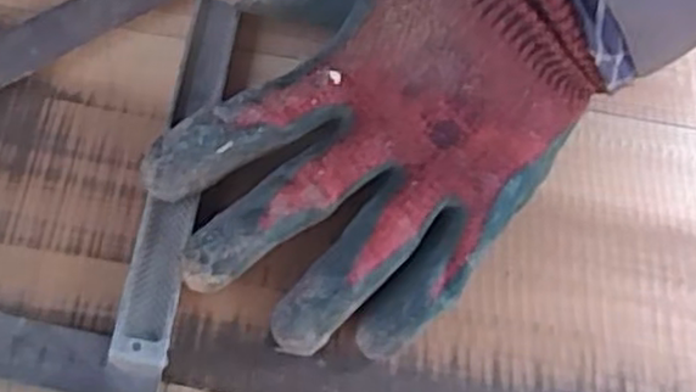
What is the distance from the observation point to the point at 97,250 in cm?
29.6

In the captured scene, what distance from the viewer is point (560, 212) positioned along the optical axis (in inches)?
13.46

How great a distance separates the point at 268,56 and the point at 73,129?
86mm

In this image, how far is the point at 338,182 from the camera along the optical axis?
293 millimetres

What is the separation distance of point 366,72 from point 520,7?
0.061 meters

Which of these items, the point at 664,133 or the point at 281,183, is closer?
the point at 281,183

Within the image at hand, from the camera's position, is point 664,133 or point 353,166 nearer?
point 353,166

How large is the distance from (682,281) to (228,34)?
0.199 meters

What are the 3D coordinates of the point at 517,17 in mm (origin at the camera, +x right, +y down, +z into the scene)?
(61, -65, 310)

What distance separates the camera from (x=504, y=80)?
1.015ft

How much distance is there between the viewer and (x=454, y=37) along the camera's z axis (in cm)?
30.4

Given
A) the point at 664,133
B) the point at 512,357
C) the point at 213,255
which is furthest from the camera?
the point at 664,133

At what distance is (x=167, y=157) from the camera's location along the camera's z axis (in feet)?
0.947

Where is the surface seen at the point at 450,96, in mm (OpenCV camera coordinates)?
(36, -36, 301)

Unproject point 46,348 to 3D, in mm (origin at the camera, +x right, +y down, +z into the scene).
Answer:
(-102, 52, 277)

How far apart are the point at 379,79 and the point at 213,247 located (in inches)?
3.30

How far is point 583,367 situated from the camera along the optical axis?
1.061ft

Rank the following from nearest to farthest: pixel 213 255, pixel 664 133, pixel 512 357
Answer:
1. pixel 213 255
2. pixel 512 357
3. pixel 664 133

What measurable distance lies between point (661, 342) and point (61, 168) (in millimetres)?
231

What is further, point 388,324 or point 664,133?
point 664,133

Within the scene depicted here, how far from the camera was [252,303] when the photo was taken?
303 mm

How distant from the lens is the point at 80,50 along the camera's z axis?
1.041 ft

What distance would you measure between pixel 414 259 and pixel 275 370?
62mm
